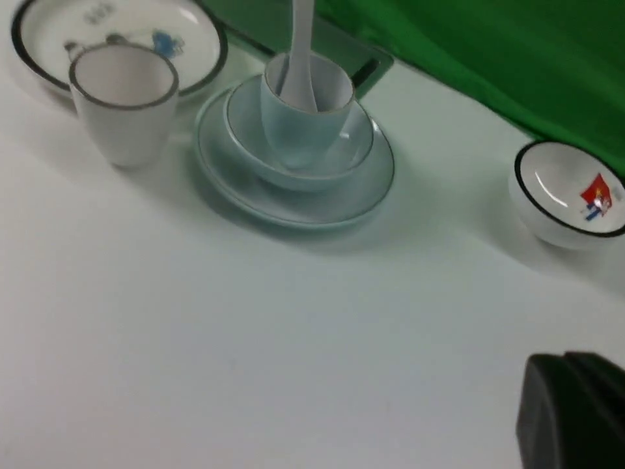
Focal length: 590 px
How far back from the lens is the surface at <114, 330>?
around 40.6 cm

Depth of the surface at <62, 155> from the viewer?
around 49.3 cm

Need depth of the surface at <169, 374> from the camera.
around 39.3 cm

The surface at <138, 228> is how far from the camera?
around 46.2 cm

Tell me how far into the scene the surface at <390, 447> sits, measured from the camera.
around 38.7 cm

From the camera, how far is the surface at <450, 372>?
around 43.2 cm

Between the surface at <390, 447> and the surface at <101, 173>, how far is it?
around 30.9 cm

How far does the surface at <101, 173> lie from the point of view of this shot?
around 48.9 cm

